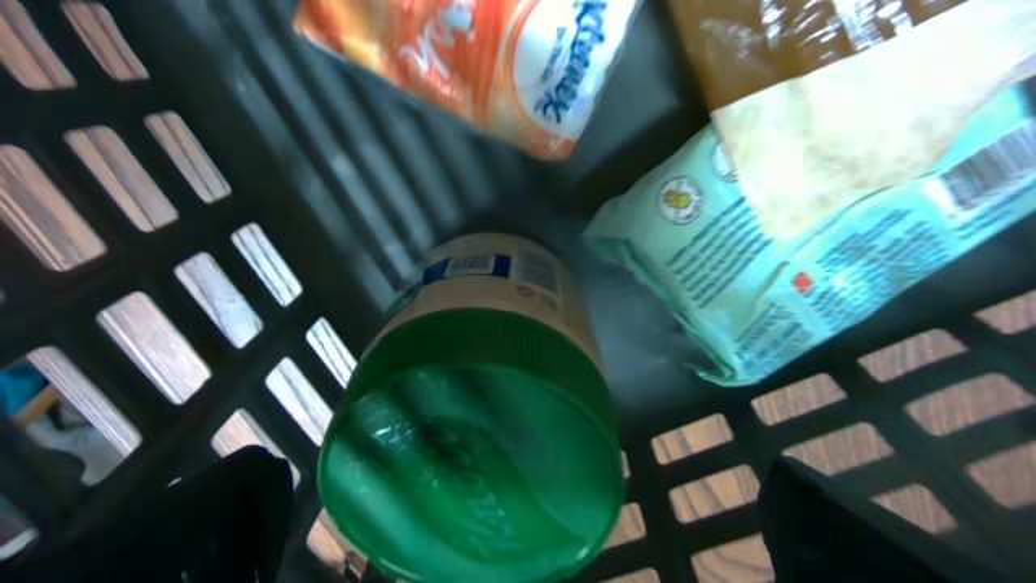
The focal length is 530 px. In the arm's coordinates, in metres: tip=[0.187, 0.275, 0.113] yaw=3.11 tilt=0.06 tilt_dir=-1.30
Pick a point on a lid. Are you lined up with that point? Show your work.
Lid: pixel (470, 472)
Where the gripper would land: (514, 469)
Offset right in the image: about -0.009 m
Offset up in the image: about -0.001 m
Image right, in the arm's axes = (cos(yaw), sin(yaw)) = (cos(3.11), sin(3.11)) = (-1.000, 0.032)
Image up, in the arm's axes = (-sin(yaw), cos(yaw)) = (-0.032, -1.000)
Move = offset right * image right + offset up * image up = -0.009 * (-1.000, 0.032) + (-0.001) * (-0.032, -1.000) = (0.009, 0.001) m
New position = tip + move = (0.187, 0.275) + (0.009, 0.001) = (0.196, 0.276) m
Length of the move = sqrt(0.009^2 + 0.001^2) = 0.009 m
Lined up (within 0.02 m)? 0.009 < 0.02, so yes
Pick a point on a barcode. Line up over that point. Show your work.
Barcode: pixel (538, 272)
Where the gripper would land: (514, 469)
Offset right in the image: about 0.004 m
Offset up in the image: about 0.021 m
Image right, in the arm's axes = (cos(yaw), sin(yaw)) = (cos(3.11), sin(3.11)) = (-1.000, 0.032)
Image up, in the arm's axes = (-sin(yaw), cos(yaw)) = (-0.032, -1.000)
Move = offset right * image right + offset up * image up = 0.004 * (-1.000, 0.032) + 0.021 * (-0.032, -1.000) = (-0.005, -0.021) m
New position = tip + move = (0.187, 0.275) + (-0.005, -0.021) = (0.182, 0.254) m
Length of the move = sqrt((-0.005)^2 + (-0.021)^2) = 0.022 m
Lined up before the move (within 0.02 m)? 0.022 >= 0.02, so no
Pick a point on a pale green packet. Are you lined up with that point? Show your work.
Pale green packet: pixel (764, 293)
Where the gripper would land: (514, 469)
Offset right in the image: about 0.069 m
Offset up in the image: about 0.011 m
Image right, in the arm's axes = (cos(yaw), sin(yaw)) = (cos(3.11), sin(3.11)) = (-1.000, 0.032)
Image up, in the arm's axes = (-sin(yaw), cos(yaw)) = (-0.032, -1.000)
Move = offset right * image right + offset up * image up = 0.069 * (-1.000, 0.032) + 0.011 * (-0.032, -1.000) = (-0.069, -0.009) m
New position = tip + move = (0.187, 0.275) + (-0.069, -0.009) = (0.118, 0.266) m
Length of the move = sqrt((-0.069)^2 + (-0.009)^2) = 0.070 m
Lined up (within 0.02 m)? 0.070 >= 0.02, so no
